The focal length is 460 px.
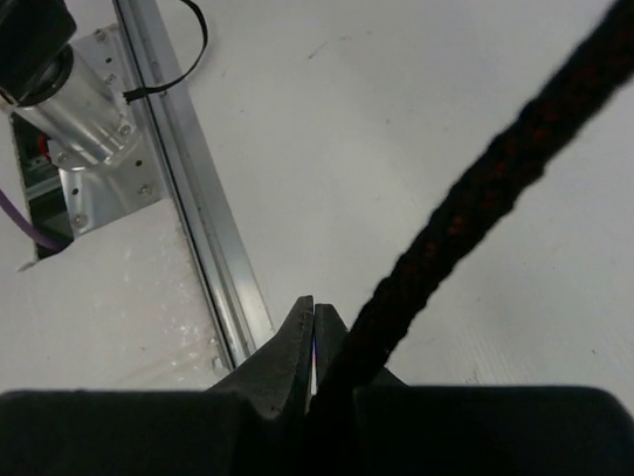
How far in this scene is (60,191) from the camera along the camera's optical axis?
0.396 meters

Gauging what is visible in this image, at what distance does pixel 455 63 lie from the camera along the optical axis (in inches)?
14.97

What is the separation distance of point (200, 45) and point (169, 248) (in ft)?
0.654

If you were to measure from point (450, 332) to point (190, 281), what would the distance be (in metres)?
0.196

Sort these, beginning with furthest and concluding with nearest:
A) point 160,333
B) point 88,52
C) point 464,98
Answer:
point 88,52, point 464,98, point 160,333

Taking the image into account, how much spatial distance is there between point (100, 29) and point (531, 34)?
1.294 feet

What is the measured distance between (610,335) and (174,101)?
389mm

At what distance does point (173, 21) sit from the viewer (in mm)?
442

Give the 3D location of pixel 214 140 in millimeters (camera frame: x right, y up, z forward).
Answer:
(-88, 83, 394)

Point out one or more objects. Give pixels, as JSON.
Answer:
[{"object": "cable", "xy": [498, 177]}]

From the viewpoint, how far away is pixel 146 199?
1.241 ft

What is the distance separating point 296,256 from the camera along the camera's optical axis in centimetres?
35.1

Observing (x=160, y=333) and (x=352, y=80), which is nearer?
(x=160, y=333)

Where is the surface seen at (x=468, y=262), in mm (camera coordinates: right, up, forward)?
(108, -18, 329)

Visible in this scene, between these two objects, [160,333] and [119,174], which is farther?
[119,174]

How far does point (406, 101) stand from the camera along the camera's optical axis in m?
0.377

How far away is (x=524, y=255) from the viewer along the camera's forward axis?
325mm

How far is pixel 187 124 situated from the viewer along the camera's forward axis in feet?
1.323
